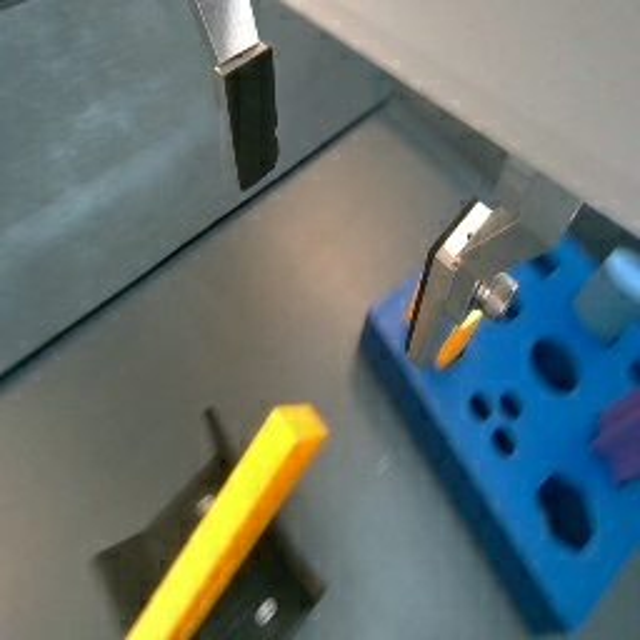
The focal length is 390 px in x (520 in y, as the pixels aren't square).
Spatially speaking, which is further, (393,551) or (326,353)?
(326,353)

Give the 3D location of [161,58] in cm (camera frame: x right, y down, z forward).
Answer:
(-15.6, -20.2, 39.8)

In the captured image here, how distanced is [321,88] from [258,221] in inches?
6.44

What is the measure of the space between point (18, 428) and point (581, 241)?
1.944 feet

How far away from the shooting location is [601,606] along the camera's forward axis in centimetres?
31.2

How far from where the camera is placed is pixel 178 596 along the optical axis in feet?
0.73

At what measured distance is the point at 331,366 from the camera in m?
0.38

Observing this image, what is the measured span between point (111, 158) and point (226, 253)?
13.0 centimetres

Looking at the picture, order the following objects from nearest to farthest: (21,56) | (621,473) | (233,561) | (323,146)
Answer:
(233,561) → (621,473) → (21,56) → (323,146)

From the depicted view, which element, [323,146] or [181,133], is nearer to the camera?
[181,133]

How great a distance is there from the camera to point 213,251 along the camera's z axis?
42.6cm

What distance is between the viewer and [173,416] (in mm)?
347

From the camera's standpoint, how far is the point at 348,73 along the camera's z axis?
52.1cm

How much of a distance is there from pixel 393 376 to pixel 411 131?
1.012 ft

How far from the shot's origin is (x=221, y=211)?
17.21 inches

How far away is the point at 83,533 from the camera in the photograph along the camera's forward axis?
302 millimetres

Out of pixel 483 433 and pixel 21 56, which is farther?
pixel 21 56

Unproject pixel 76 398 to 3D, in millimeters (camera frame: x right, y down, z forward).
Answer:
(-211, 53, 346)

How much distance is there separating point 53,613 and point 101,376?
0.469 feet

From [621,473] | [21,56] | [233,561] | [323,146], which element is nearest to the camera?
[233,561]

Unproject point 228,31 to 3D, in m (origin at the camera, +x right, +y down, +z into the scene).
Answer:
(-0.028, -0.073, 0.131)

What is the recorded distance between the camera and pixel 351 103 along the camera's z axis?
0.53 m

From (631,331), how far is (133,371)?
46.9cm
